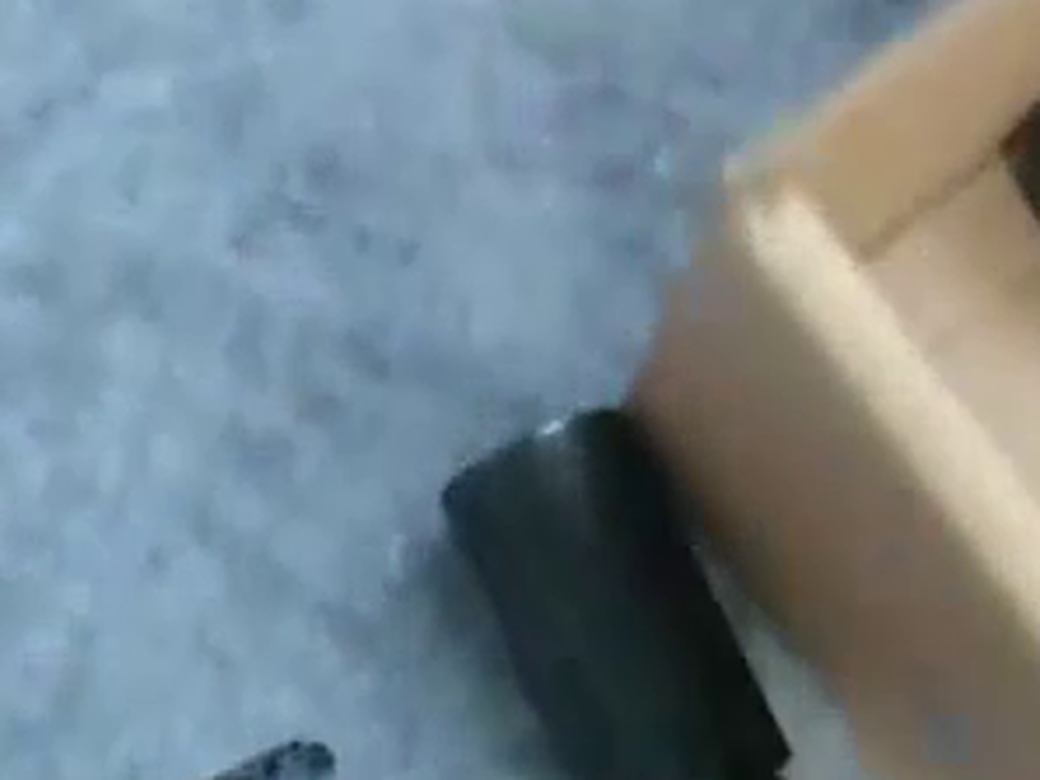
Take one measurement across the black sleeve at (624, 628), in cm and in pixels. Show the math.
True size ≈ 1.8 cm
Edges: (515, 678), (710, 590)
Size in pixels = √((710 − 515)² + (678 − 590)²) = 214 px
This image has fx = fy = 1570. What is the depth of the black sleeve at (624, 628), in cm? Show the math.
Depth = focal length × true size ÷ size in pixels = 1570 × 1.8 ÷ 214 = 13.2 cm
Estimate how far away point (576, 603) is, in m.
0.13
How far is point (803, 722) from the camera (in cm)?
14.2
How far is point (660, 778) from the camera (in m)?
0.13
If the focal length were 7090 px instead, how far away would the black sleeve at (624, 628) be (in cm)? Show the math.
Depth = focal length × true size ÷ size in pixels = 7090 × 1.8 ÷ 214 = 59.6 cm
